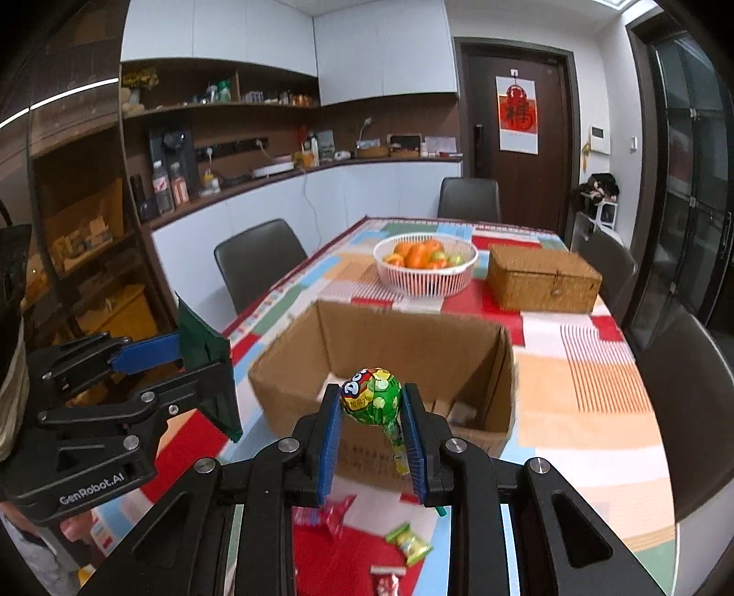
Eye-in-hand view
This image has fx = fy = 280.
<question>How far does point (201, 157) sit from point (536, 269)? Measure in cm.</question>
<answer>Straight line: 166.8 cm.</answer>
<question>Tell me the distance between the camera and point (542, 279). Measure in cm.</question>
<answer>Point (542, 279) sits about 49.1 cm away.</answer>
<question>Which sits in front relative to the camera, point (196, 120) or point (536, 269)?</question>
<answer>Point (536, 269) is closest.</answer>
<question>If you stretched a string from point (353, 211) straight to point (278, 446), how long would it be? Measure in cm.</question>
<answer>220.4 cm</answer>
<question>Let me know the depth of point (265, 311). Measure in cm.</question>
<answer>Approximately 61.7 cm.</answer>
<question>Looking at this photo, what's the depth of point (353, 211)? Measure in cm.</question>
<answer>Somewhere near 210.1 cm.</answer>
<question>Quick one: depth of point (278, 446)? Measure in cm.</question>
<answer>Its depth is about 7.3 cm.</answer>
<question>From the camera, how far is point (201, 157)? Measure in cm.</question>
<answer>Maybe 119.7 cm.</answer>
